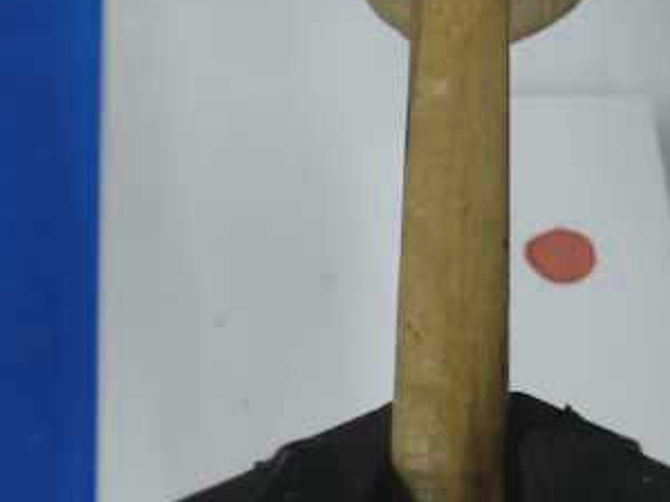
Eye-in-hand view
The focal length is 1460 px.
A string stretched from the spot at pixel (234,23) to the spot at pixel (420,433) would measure 11.4 inches.
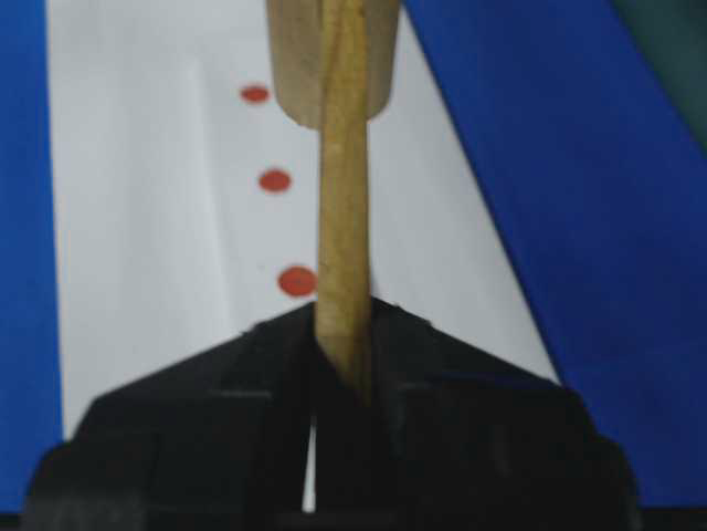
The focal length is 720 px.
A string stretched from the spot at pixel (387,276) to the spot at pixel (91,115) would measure 7.5 inches.
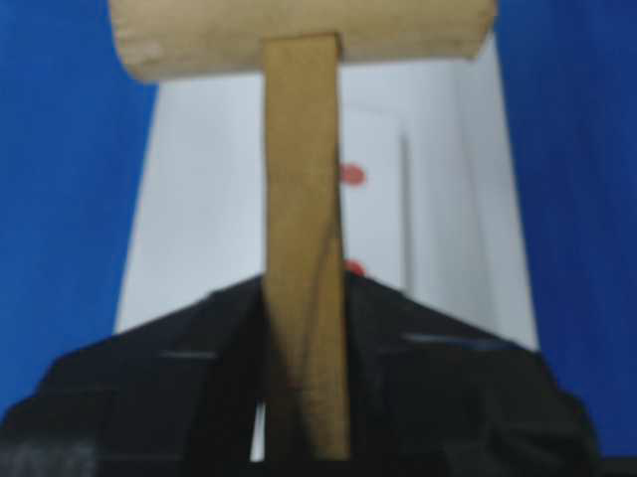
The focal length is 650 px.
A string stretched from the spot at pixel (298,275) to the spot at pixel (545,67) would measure 15.3 inches.
